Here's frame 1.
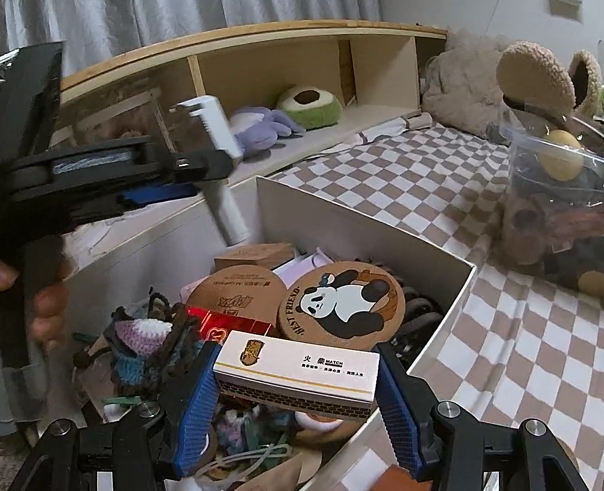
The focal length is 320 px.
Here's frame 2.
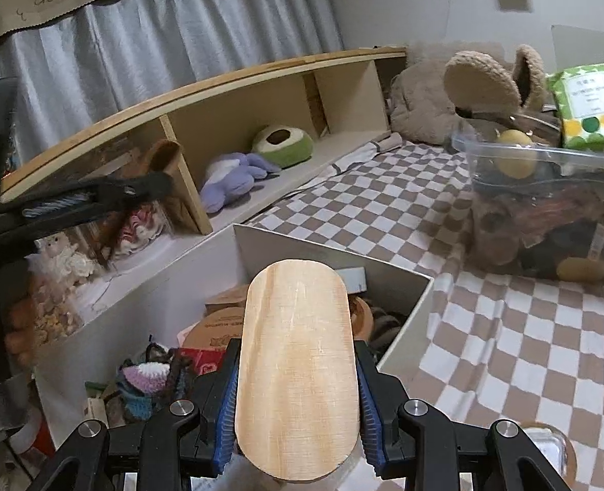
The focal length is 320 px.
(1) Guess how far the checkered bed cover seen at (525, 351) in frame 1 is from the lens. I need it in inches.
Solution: 10.5 inches
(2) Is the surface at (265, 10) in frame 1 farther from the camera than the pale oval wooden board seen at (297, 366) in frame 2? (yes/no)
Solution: Yes
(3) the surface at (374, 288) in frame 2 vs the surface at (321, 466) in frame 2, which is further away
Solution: The surface at (374, 288) in frame 2
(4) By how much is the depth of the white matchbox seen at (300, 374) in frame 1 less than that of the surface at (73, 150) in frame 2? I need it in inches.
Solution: 11.3 inches
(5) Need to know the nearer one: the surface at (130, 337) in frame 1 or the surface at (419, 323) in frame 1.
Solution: The surface at (130, 337) in frame 1
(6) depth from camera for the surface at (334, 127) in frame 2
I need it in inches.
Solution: 43.4 inches
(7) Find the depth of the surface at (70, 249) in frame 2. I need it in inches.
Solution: 19.3 inches
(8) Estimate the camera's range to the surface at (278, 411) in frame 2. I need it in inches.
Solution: 3.4 inches
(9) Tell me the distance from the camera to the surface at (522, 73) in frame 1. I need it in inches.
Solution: 10.5 inches
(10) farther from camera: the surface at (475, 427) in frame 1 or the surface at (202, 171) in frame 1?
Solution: The surface at (202, 171) in frame 1
